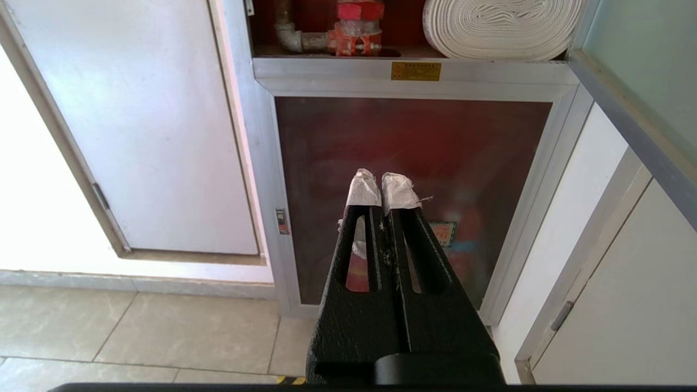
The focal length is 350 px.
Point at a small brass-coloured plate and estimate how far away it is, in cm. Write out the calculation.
Location: (407, 71)
Edge pixels: (392, 70), (440, 72)
Size in the image = sqrt((440 - 392)^2 + (72 - 70)^2) = 48 px
Physical size: about 9.1 cm
Depth = focal length * physical size / size in the image = 350 * 9.1 / 48 = 66.4 cm
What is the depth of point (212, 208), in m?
1.207
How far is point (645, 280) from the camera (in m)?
0.600
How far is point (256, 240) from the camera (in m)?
1.290
